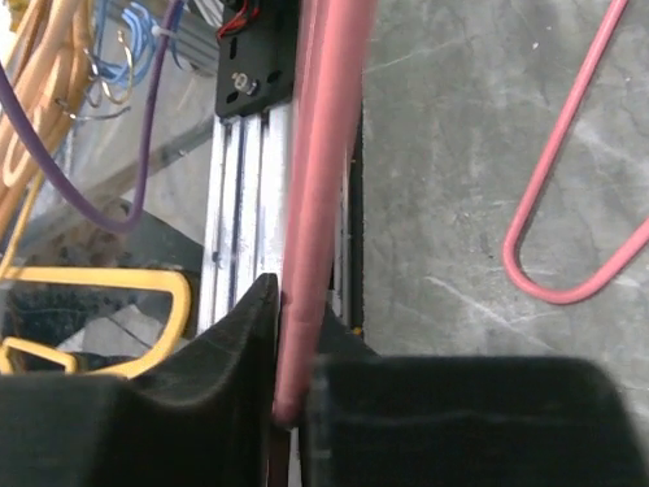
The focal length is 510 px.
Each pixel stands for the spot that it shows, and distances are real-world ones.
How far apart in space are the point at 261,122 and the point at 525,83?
0.149m

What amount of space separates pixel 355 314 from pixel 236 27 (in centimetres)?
19.2

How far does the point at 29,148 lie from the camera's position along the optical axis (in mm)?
207

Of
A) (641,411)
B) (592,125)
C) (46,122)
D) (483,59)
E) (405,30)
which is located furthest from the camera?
(46,122)

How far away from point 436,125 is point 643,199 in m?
0.084

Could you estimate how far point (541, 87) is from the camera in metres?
0.189

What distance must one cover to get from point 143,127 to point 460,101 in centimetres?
23.9

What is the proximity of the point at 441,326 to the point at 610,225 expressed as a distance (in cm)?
6.8

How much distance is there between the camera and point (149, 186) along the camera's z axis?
36.4cm

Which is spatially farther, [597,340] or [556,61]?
[556,61]

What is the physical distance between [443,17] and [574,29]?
0.059 meters

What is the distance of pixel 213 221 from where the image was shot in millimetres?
294

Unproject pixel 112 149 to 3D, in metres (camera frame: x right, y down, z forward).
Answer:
(-0.173, -0.076, 0.406)

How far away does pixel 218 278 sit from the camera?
0.938 feet

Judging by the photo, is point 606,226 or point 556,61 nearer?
point 606,226

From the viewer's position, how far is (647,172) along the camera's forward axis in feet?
0.532

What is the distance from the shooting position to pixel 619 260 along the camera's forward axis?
0.161m

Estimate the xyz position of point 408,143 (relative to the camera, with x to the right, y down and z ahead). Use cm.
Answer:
(3.6, -4.4, 22.3)

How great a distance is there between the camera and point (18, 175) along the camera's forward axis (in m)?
0.352

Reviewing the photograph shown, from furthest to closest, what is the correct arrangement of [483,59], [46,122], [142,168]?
[46,122] > [142,168] > [483,59]

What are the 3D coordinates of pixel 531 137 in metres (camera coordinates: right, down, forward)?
(0.076, -0.039, 0.188)

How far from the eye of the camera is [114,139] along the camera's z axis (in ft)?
1.327

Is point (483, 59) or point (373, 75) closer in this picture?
point (483, 59)
